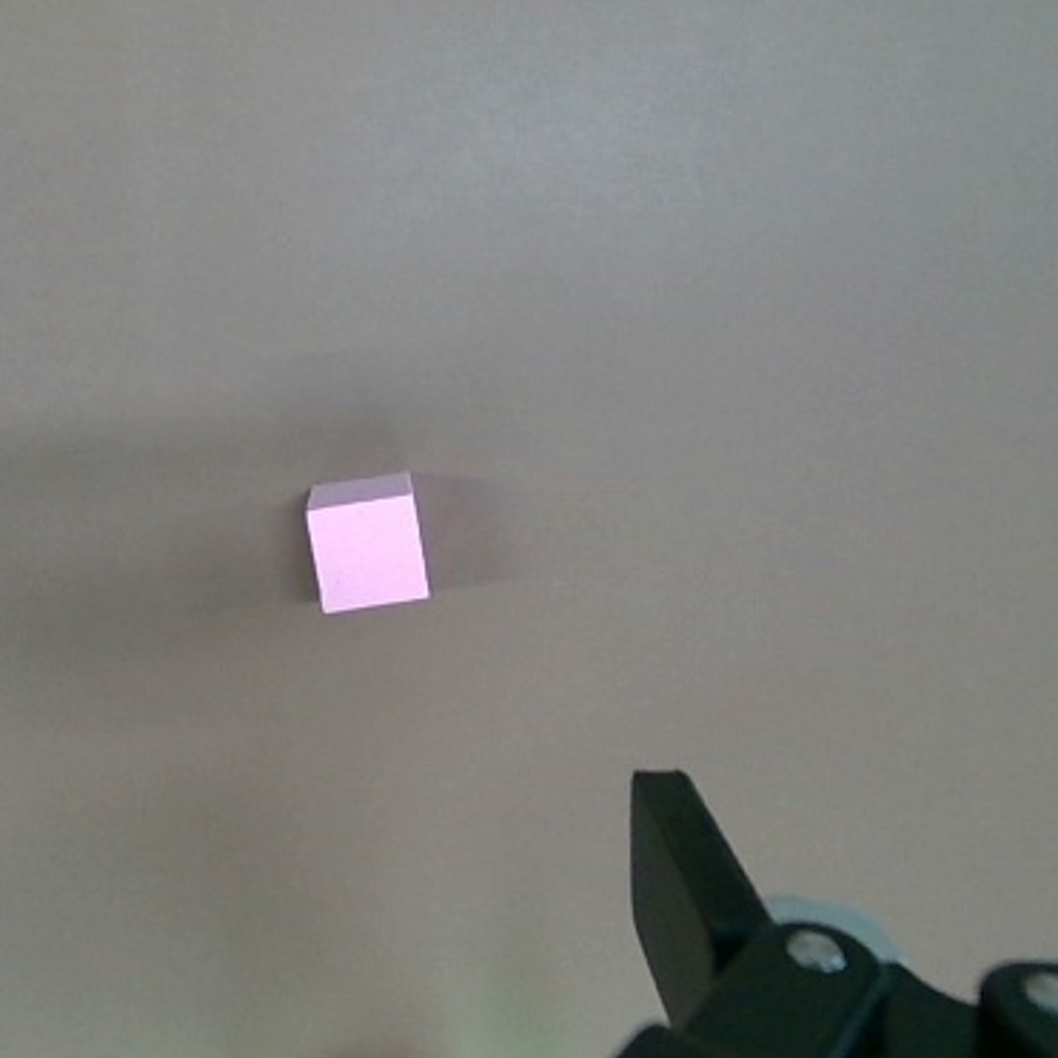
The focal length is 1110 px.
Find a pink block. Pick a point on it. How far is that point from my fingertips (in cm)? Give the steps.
Where the fingertips would meet: at (308, 794), depth: about 16.4 cm
Pink block: at (363, 523), depth: about 60.9 cm
Ahead = object depth - fingertip depth = 60.9 - 16.4 = 44.5 cm
Right of the fingertips: about 0.1 cm
Down from the fingertips: about 1.2 cm
Straight-line distance = sqrt(ahead^2 + right^2 + down^2) = sqrt(44.5^2 + 0.1^2 + 1.2^2) = 44.5 cm
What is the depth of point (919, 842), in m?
0.691
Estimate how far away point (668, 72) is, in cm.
63.2
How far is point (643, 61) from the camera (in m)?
0.631
